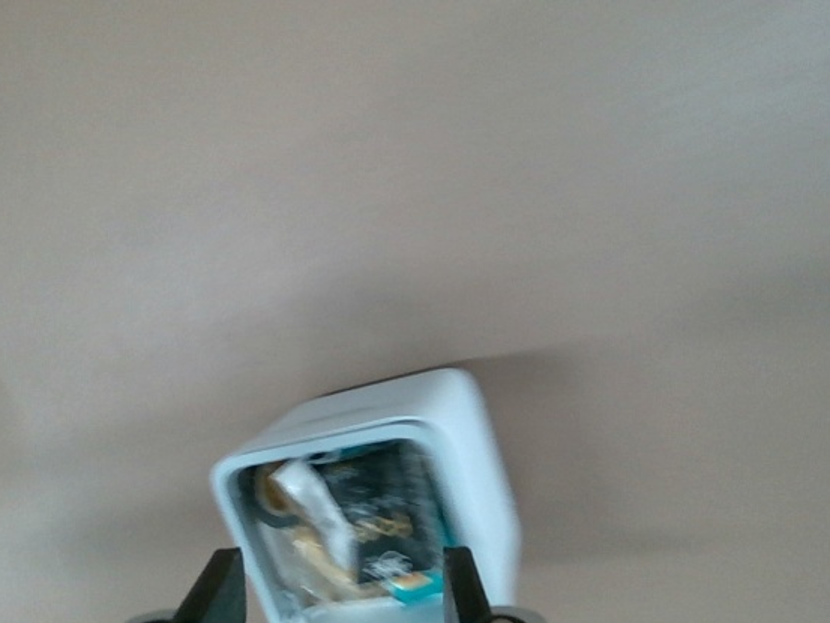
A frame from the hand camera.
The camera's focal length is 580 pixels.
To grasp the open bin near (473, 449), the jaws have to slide right.
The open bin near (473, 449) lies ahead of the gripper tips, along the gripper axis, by 182 millimeters.
